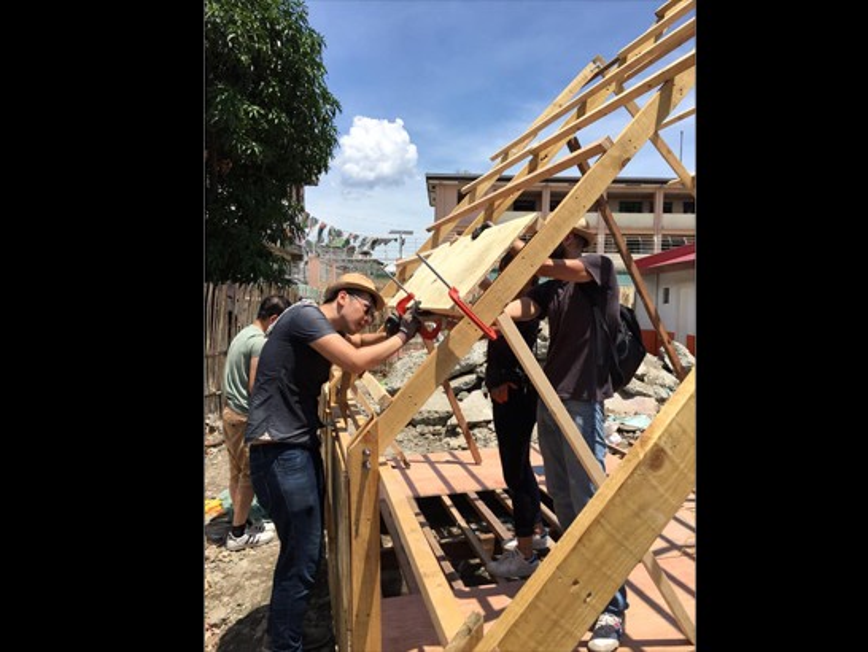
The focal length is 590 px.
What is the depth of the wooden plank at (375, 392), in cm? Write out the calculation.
Edge pixels: (361, 375), (386, 407)
Real size: about 25.1 cm
Size in the image = sqrt((386 - 361)^2 + (407 - 375)^2) = 41 px
Depth = focal length * real size / size in the image = 590 * 25.1 / 41 = 361.2 cm
